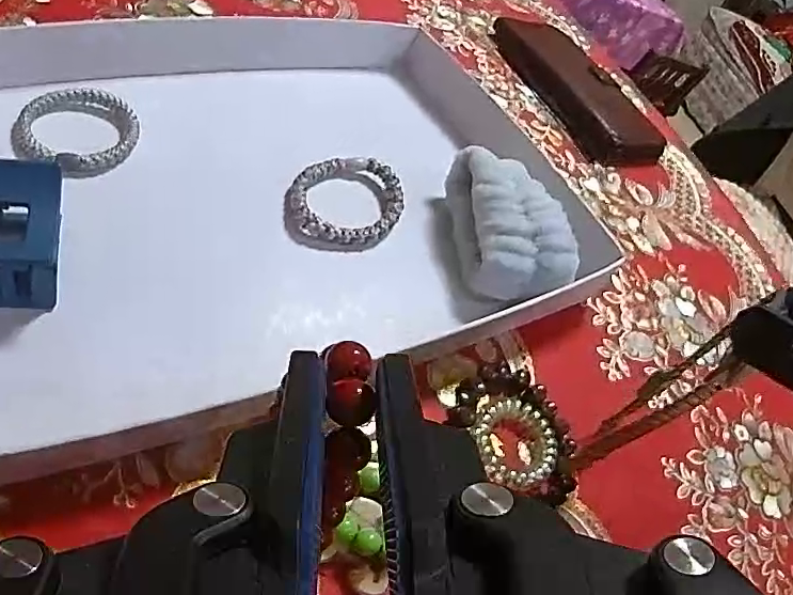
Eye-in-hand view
Is the pixel column number of the white tray at [162, 333] lower than that of the image's centre column?
Answer: Yes.
Is the part of the white tray at [162, 333] lost if only the left half of the frame is kept?
Answer: No.
